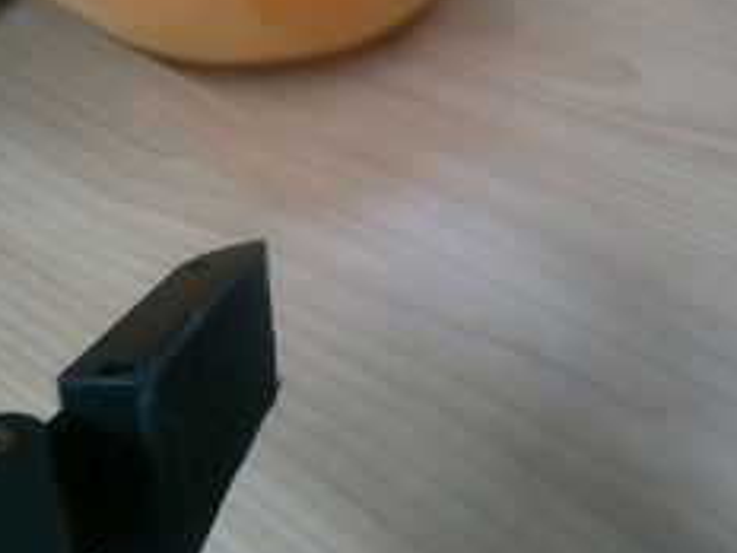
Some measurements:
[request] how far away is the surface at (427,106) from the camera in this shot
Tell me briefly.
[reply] Estimated at 211 mm.
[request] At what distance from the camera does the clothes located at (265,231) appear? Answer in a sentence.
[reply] I can't see the clothes here.
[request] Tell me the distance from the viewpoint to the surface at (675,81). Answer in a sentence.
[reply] I'd estimate 200 mm.
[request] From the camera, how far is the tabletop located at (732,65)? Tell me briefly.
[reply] 199 mm from the camera.
